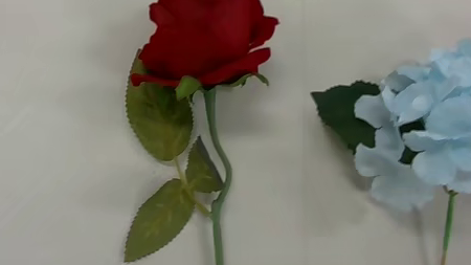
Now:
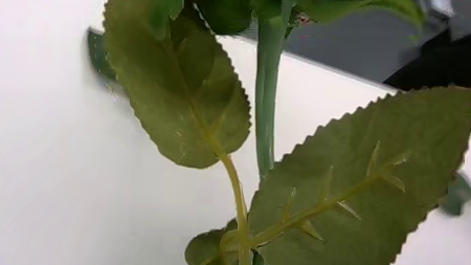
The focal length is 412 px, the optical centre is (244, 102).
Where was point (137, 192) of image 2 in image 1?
out of view
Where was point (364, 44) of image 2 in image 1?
out of view
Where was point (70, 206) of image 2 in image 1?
out of view
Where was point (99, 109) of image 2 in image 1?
out of view
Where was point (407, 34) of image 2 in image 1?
out of view
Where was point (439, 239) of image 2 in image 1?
out of view
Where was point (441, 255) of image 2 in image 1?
out of view
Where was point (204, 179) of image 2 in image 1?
out of view
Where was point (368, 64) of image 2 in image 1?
out of view
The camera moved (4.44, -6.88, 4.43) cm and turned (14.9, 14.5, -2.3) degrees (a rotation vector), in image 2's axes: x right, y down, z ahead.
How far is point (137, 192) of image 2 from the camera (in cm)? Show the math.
In image 1: out of view, so can't triangulate
Estimated depth ≈ 30.9 cm
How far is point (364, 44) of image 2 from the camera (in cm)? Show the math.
In image 1: out of view, so can't triangulate
Estimated depth ≈ 192.8 cm
